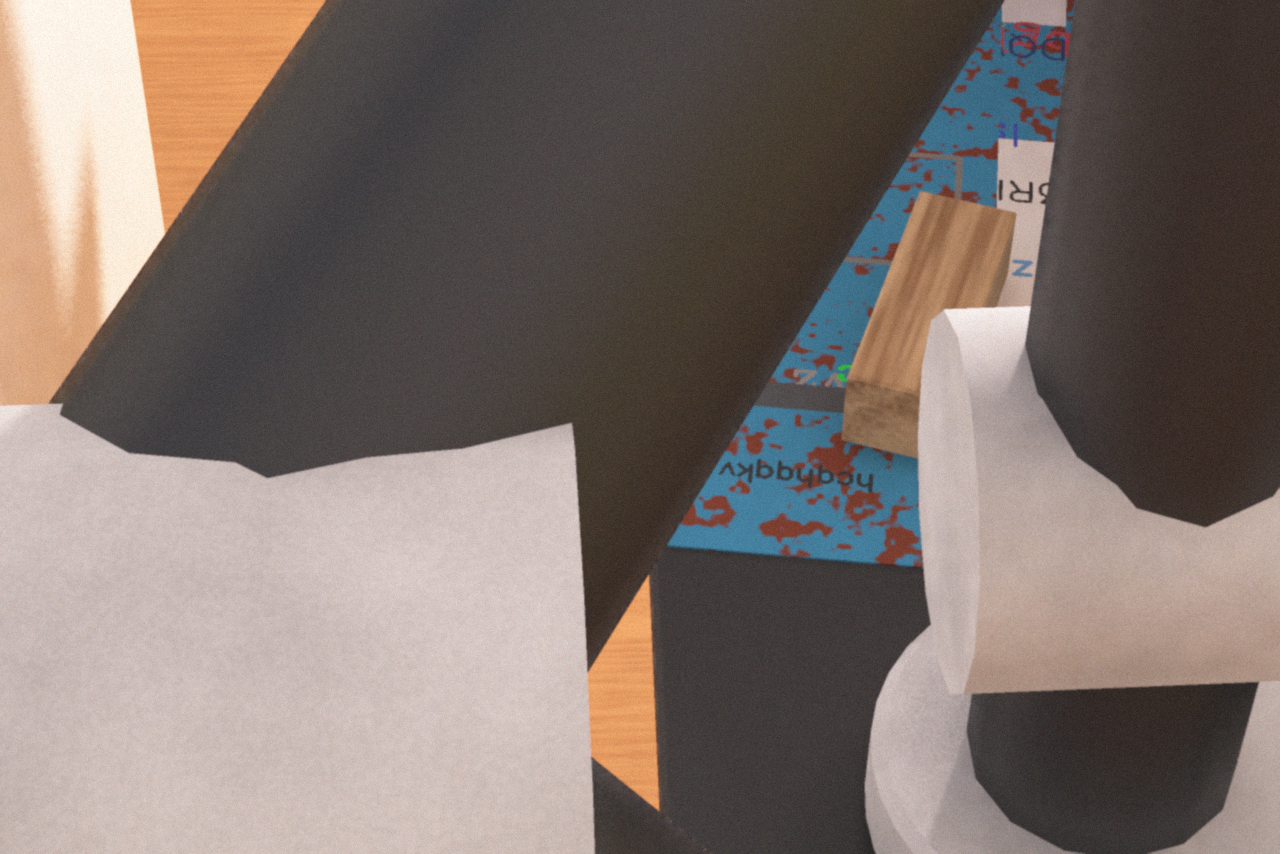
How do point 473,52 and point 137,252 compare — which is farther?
point 137,252

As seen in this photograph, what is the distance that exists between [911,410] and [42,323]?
50.0 centimetres

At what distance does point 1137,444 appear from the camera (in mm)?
729

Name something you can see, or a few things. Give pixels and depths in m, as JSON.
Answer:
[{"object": "block", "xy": [916, 288], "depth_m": 1.017}]

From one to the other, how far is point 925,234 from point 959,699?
21.0cm

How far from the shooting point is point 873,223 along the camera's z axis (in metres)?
1.089

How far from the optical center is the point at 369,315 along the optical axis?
36.3cm

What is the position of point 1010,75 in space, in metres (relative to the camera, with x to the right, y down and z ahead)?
(0.147, -0.140, 1.149)

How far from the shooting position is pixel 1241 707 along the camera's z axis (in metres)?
0.822

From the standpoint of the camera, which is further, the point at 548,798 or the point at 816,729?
the point at 816,729

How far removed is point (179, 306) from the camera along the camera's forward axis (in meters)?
0.374

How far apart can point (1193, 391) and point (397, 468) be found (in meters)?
0.390

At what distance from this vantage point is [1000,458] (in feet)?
2.438

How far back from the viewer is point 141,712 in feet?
1.111

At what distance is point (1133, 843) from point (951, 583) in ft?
0.374

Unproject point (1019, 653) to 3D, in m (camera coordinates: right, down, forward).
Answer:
(0.099, 0.059, 0.758)

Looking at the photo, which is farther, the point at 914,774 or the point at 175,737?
the point at 914,774

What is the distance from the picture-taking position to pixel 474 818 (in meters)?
0.337
